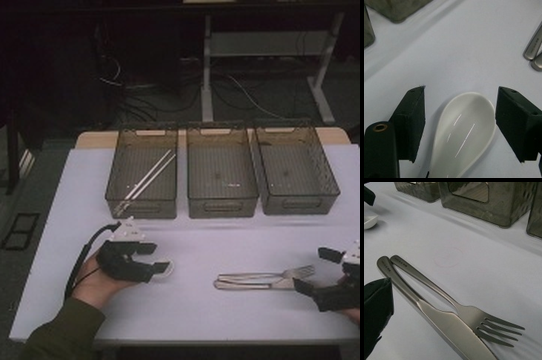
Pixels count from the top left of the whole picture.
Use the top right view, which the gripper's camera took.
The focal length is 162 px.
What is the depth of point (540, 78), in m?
0.175
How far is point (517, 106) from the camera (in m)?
0.076
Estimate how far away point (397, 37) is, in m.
0.181
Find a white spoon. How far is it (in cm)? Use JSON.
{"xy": [464, 133], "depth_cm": 12.9}
